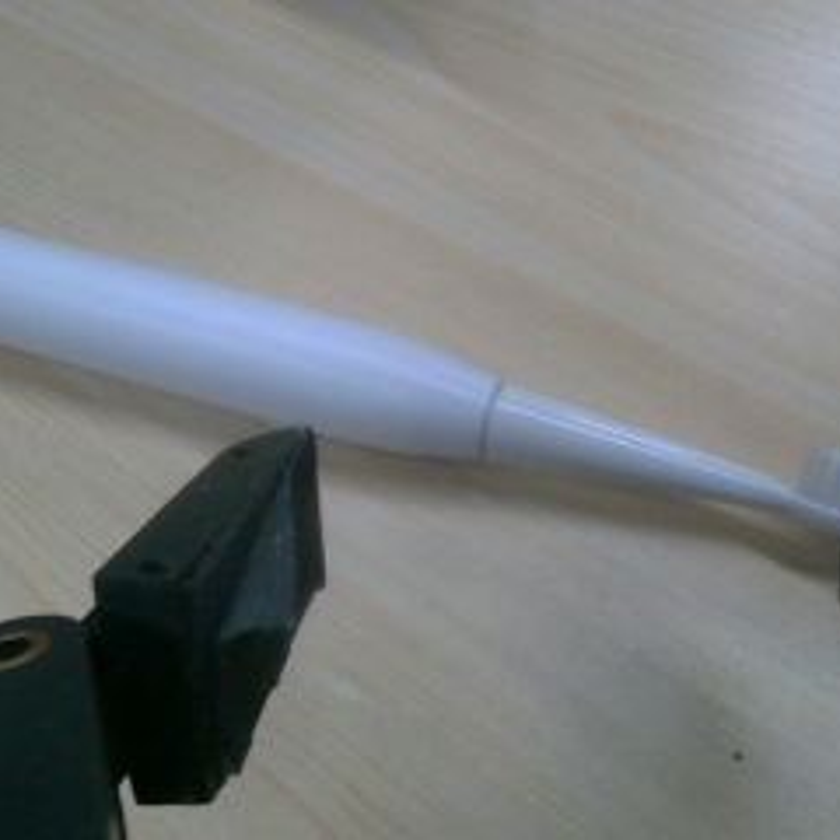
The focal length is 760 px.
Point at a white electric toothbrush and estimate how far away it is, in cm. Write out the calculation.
Pixel: (208, 344)
Opposite edges: (319, 430), (348, 319)
Apparent size = sqrt((348 - 319)^2 + (430 - 319)^2) = 115 px
Actual size: about 2.4 cm
Distance from the camera = focal length * actual size / apparent size = 760 * 2.4 / 115 = 15.9 cm
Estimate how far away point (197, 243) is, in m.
0.193
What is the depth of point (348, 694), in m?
0.138
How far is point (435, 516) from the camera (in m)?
0.156
